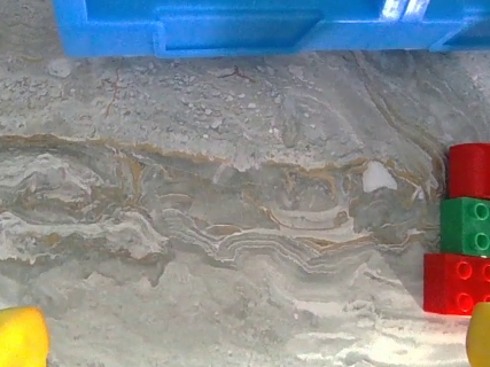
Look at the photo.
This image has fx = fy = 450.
A stop to keep the green studded plastic brick at (x=476, y=227) from being shoved away by the gripper should go on which side of the green studded plastic brick at (x=476, y=227), right or left, in the camera's view? Format: JSON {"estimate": "right"}
Were the photo reflected across its horizontal midline, where would the green studded plastic brick at (x=476, y=227) end up, right or left? Format: JSON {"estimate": "right"}
